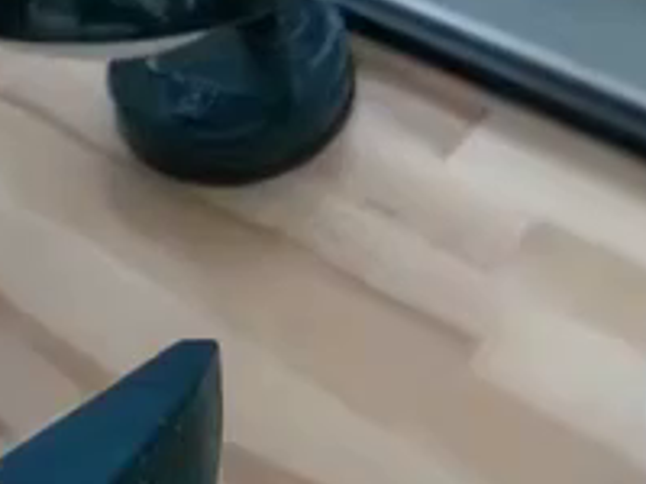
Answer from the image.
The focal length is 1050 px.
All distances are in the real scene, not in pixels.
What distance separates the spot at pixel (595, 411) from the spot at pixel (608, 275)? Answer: 2.7 in
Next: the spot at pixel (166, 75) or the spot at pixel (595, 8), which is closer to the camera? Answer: the spot at pixel (166, 75)
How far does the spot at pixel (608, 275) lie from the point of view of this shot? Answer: 18.6 in
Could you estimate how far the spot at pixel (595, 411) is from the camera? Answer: 17.1 in
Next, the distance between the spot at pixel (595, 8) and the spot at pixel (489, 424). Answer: 62.4 in
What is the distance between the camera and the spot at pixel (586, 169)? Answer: 20.1 in
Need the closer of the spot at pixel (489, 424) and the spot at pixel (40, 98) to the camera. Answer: the spot at pixel (489, 424)
